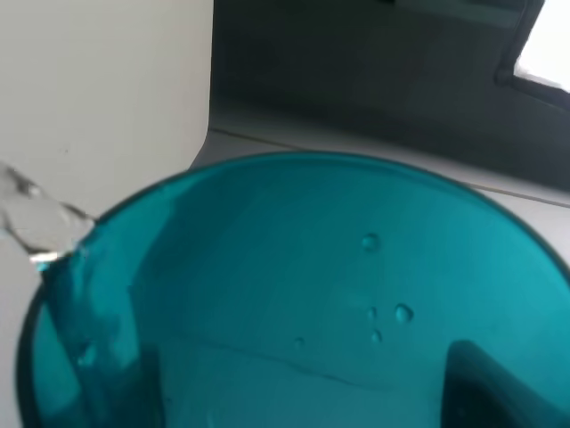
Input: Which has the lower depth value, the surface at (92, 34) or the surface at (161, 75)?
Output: I'd say the surface at (92, 34).
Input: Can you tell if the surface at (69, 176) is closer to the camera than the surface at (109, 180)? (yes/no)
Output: Yes
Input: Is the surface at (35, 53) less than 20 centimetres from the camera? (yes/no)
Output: No
